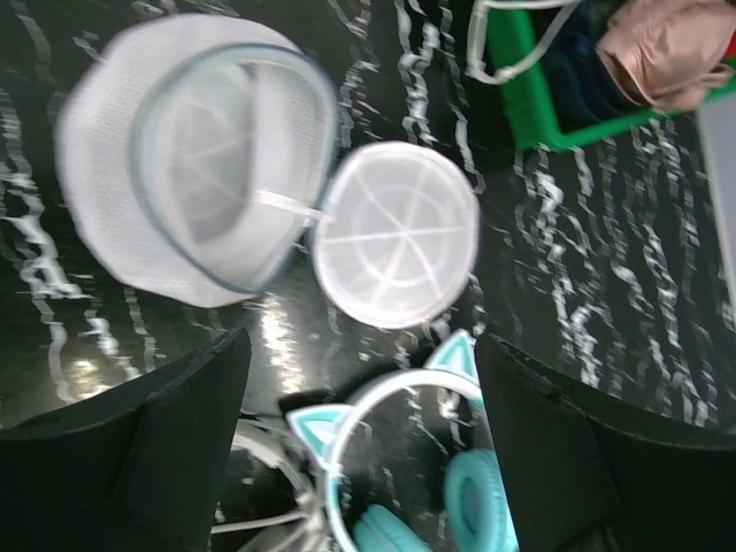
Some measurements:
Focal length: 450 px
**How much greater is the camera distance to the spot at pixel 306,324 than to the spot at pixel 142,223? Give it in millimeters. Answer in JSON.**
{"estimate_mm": 74}

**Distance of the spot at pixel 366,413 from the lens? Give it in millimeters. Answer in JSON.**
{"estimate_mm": 395}

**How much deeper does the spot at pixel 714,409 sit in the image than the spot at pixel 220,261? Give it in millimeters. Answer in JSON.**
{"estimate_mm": 270}

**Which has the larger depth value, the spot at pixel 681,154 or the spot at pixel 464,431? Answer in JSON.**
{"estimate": "spot at pixel 681,154"}

